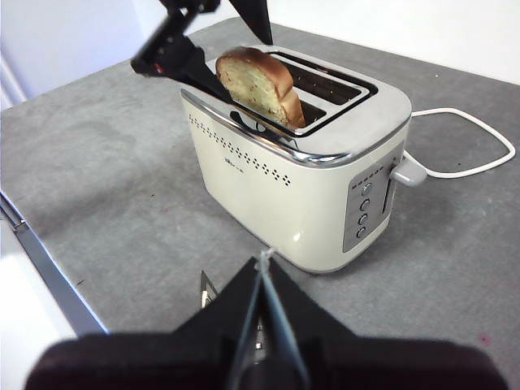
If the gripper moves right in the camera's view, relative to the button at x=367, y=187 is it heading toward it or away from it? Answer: toward it
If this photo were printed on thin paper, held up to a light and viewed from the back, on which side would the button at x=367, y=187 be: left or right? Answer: left
